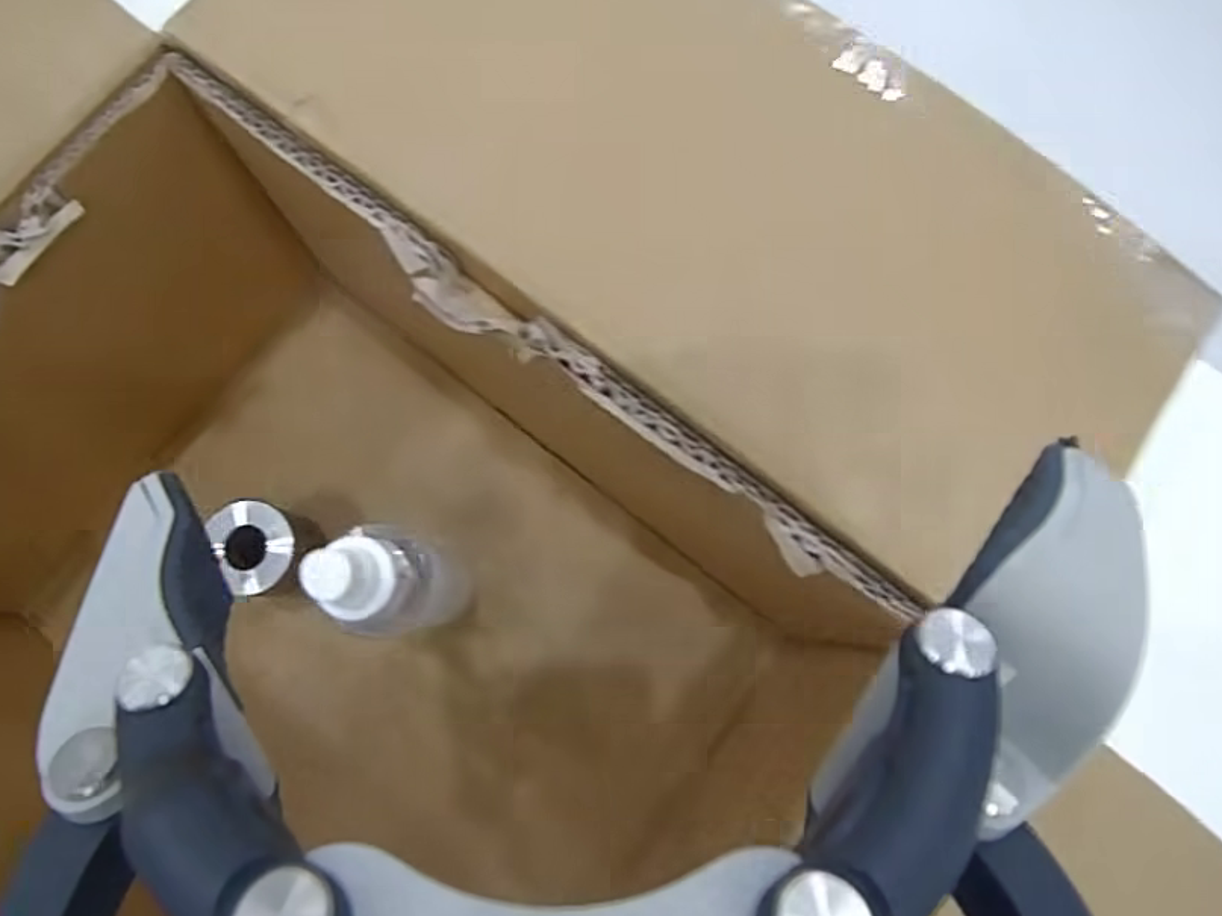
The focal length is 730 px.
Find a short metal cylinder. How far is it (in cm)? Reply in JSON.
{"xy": [264, 542], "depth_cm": 29.9}
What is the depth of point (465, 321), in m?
0.213
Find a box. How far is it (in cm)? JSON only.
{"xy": [498, 221], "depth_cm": 20.2}
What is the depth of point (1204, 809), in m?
0.301
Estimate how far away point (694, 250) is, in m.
0.197
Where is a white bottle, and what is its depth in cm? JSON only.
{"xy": [377, 582], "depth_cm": 21.6}
